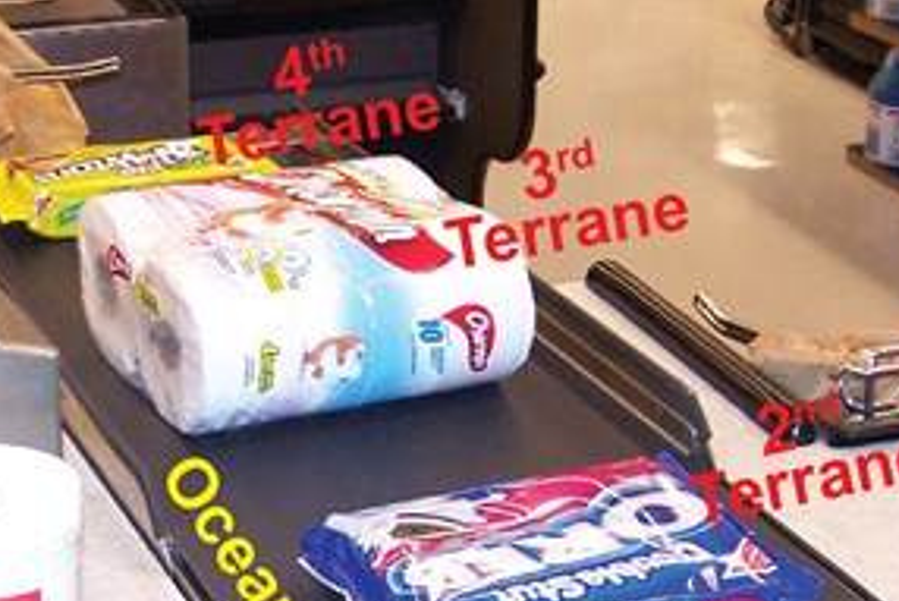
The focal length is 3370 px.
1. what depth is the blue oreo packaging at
179 centimeters
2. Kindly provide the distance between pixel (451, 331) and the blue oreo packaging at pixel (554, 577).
32 centimeters
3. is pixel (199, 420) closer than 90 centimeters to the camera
nope
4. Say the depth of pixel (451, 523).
185 centimeters
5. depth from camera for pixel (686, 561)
181 centimeters
